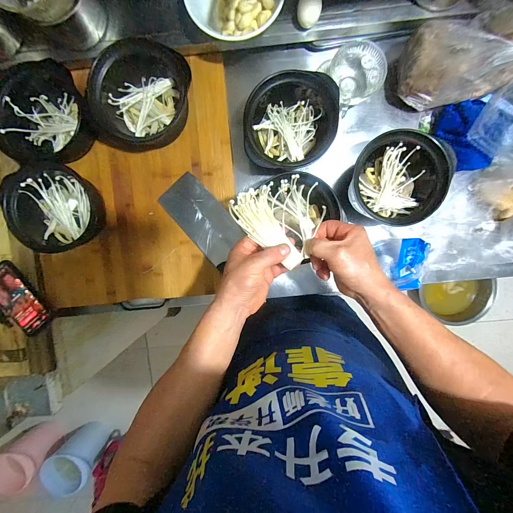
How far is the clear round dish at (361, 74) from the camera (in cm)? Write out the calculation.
Opposite edges: (355, 41), (355, 105)
Physical size ~ 12.6 cm
Size in the image = 105 - 41 = 64 px
Focal length ~ 260 px
Depth = focal length * physical size / size in the image = 260 * 12.6 / 64 = 51.2 cm
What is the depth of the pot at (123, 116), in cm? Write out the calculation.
Opposite edges: (138, 38), (138, 152)
Physical size ~ 21.7 cm
Size in the image = 152 - 38 = 114 px
Depth = focal length * physical size / size in the image = 260 * 21.7 / 114 = 49.5 cm
